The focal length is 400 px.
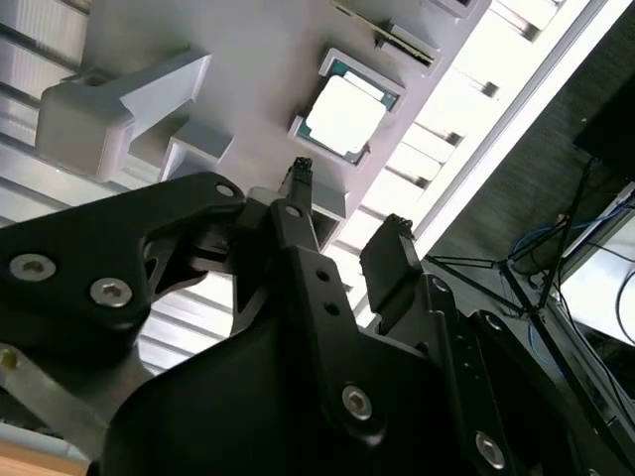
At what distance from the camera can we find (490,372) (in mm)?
102

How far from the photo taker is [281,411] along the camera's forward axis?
64 millimetres

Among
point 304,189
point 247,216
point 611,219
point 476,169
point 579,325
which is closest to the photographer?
point 247,216

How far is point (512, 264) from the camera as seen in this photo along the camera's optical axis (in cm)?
120.6

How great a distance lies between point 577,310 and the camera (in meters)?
1.29

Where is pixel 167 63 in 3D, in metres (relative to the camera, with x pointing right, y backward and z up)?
(-0.080, -0.211, 0.093)

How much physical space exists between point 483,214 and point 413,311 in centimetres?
126.9

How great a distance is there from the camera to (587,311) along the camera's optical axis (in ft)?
4.23

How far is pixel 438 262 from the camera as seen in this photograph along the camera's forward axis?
1201 mm

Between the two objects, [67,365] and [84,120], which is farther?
[84,120]

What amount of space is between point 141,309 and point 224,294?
1.030 feet

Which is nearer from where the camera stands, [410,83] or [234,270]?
[234,270]

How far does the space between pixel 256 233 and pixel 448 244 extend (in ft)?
4.32

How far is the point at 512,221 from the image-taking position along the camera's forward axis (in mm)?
1281

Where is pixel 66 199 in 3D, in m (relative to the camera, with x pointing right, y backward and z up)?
(-0.207, -0.325, 0.030)

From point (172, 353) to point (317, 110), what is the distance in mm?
305

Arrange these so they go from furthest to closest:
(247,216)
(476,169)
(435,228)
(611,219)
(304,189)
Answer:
1. (611,219)
2. (435,228)
3. (476,169)
4. (304,189)
5. (247,216)

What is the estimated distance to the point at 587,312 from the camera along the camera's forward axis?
129.1 cm

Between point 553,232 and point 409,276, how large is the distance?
1.23 metres

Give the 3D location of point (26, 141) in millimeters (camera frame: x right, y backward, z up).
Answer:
(-222, -299, 73)

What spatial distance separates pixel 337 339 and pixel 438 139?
9.74 inches

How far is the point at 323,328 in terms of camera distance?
0.243 feet

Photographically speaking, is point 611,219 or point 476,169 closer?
point 476,169
